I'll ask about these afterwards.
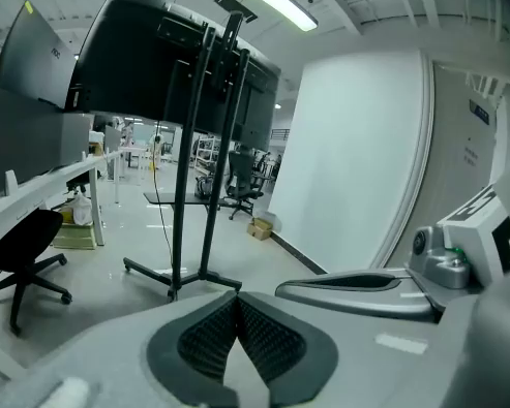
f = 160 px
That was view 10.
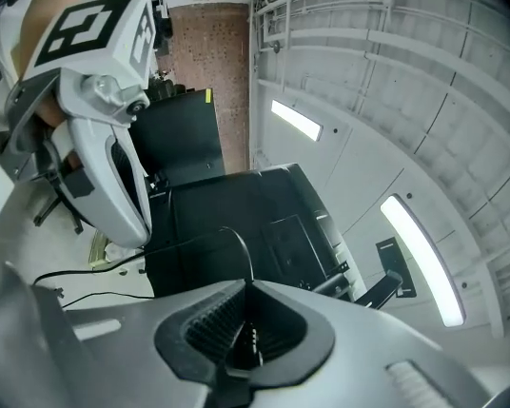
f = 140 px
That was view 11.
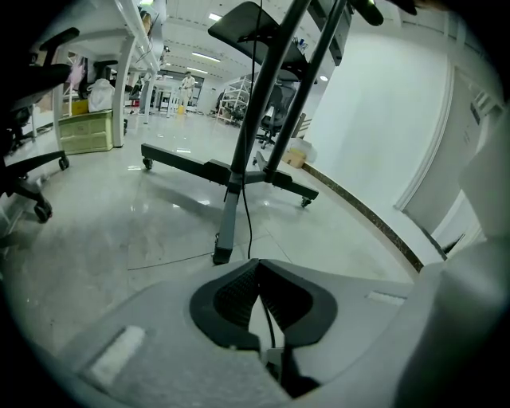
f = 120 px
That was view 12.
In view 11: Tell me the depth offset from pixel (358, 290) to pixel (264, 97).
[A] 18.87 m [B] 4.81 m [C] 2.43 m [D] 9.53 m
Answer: [C] 2.43 m
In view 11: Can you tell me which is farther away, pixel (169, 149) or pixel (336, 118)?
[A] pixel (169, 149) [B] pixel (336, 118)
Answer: [B] pixel (336, 118)
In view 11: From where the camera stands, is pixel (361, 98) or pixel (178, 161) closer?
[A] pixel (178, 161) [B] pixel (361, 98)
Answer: [A] pixel (178, 161)
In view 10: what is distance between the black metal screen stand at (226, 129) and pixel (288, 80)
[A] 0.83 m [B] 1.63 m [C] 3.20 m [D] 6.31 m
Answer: [C] 3.20 m
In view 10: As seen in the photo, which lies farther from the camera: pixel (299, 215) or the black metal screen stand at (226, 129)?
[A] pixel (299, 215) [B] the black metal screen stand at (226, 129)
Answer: [A] pixel (299, 215)
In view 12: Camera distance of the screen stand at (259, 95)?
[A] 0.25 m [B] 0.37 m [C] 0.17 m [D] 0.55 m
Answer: [A] 0.25 m
